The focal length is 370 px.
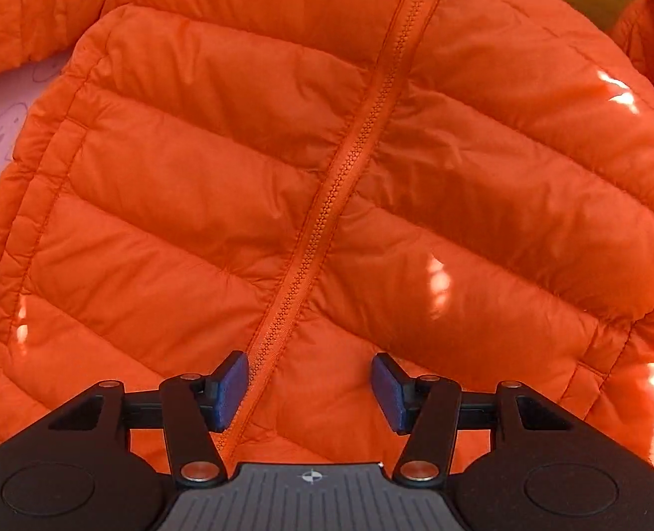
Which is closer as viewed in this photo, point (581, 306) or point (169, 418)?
point (169, 418)

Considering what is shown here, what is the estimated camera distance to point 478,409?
8.4cm

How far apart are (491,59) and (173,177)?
0.529 feet

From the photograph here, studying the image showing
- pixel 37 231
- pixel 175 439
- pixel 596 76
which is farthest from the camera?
pixel 37 231

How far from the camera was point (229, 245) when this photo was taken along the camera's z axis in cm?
16.5

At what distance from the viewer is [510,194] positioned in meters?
0.146

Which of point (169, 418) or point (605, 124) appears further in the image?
point (605, 124)

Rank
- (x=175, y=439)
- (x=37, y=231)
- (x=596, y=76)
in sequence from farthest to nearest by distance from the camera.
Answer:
(x=37, y=231), (x=596, y=76), (x=175, y=439)

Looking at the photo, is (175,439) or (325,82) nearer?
(175,439)

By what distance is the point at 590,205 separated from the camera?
0.462 feet

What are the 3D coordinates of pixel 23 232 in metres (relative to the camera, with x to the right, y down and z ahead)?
(-0.180, -0.020, 0.165)

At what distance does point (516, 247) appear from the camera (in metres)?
0.152

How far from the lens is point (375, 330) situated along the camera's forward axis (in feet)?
0.533

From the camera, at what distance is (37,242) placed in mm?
166

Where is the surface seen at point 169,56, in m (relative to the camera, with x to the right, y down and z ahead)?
(-0.081, -0.109, 0.157)

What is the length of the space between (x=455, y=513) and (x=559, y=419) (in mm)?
43

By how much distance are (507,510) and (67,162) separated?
0.772 feet

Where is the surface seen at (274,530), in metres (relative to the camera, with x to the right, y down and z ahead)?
(-0.007, 0.037, 0.041)

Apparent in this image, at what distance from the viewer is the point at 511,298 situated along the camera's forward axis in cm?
15.4

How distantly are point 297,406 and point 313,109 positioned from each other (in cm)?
13.7

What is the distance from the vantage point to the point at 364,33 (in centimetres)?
14.7

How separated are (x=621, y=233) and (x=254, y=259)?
0.587 feet

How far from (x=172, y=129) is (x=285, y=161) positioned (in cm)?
6.2
